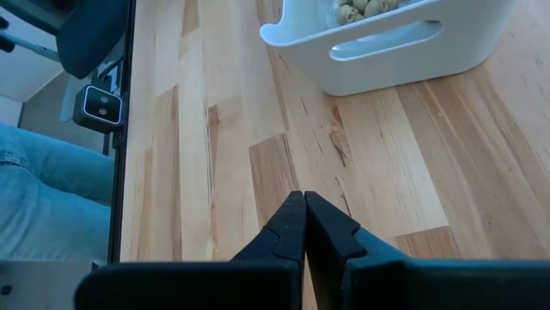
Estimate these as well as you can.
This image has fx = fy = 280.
The range from the camera to the surface at 294,242 is seven centimetres.
Of the two, the surface at 222,95 and the surface at 510,142, the farther is the surface at 222,95.
In camera coordinates, the surface at 381,231 has a depth of eighteen centimetres.
From the viewpoint, the surface at 508,111 is farther than the surface at 351,238 by approximately ten centimetres.
Along the camera's viewing axis, the surface at 443,179 is seventeen centimetres out.
